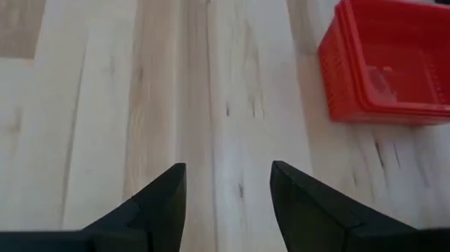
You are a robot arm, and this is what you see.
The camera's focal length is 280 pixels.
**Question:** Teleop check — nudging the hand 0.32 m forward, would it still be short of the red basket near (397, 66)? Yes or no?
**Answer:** no

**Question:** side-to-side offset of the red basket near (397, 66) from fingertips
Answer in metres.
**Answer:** right: 0.212 m

